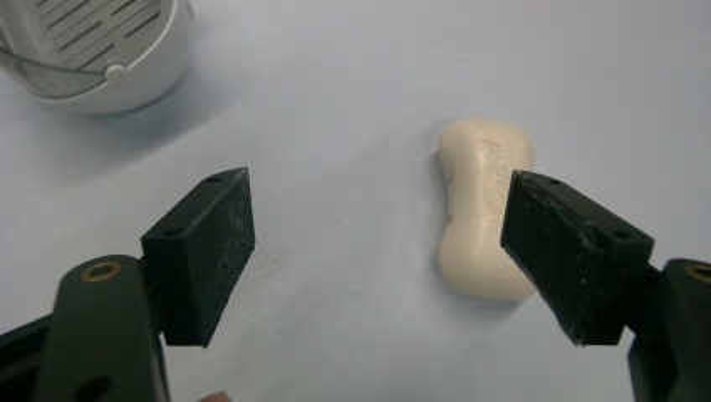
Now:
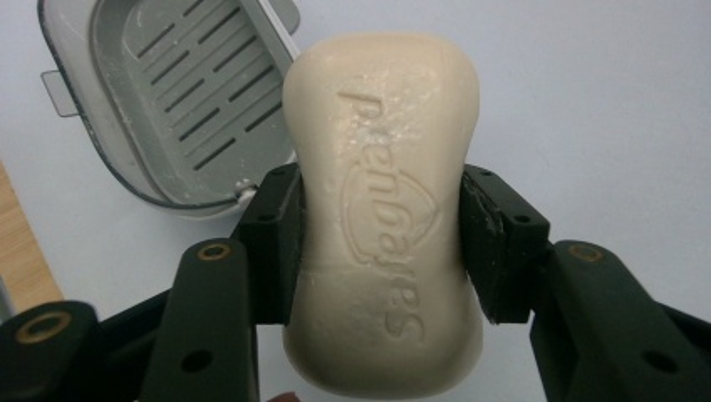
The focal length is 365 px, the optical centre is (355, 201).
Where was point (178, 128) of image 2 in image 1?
[59, 39]
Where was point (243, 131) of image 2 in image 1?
[123, 37]
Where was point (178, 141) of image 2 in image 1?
[58, 50]
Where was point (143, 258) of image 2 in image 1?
[7, 174]
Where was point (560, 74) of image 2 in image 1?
[411, 31]
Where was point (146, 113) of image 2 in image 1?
[27, 27]
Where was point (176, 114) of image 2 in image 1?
[59, 28]
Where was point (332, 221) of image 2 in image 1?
moved
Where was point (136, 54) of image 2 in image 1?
out of view
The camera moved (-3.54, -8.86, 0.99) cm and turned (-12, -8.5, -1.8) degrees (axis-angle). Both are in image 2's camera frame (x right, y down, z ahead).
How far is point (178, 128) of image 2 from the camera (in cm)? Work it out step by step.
Same point in image 1: (59, 39)
Lens distortion: small
Corrected for the turn = (59, 39) rotated by (12, 8.5, 1.8) degrees = (117, -48)
Shift in y = -48 - 128 = -176 px
Pixels from centre = -48 - 201 = -249 px
Depth = (focal length × move down - pixels from centre × move ahead) / shift = (365 × (-8.86) - (-249) × 0.99) / (-176) = (-3233.9 - (-246.51)) / (-176) = -2987.39 / (-176) = 17.0 cm
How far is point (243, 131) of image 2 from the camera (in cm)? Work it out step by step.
Same point in image 1: (123, 37)
Lens distortion: small
Corrected for the turn = (123, 37) rotated by (12, 8.5, 1.8) degrees = (177, -54)
Shift in y = -54 - 131 = -185 px
Pixels from centre = -54 - 201 = -255 px
Depth = (focal length × move down - pixels from centre × move ahead) / shift = (365 × (-8.86) - (-255) × 0.99) / (-185) = (-3233.9 - (-252.45)) / (-185) = -2981.45 / (-185) = 16.1 cm
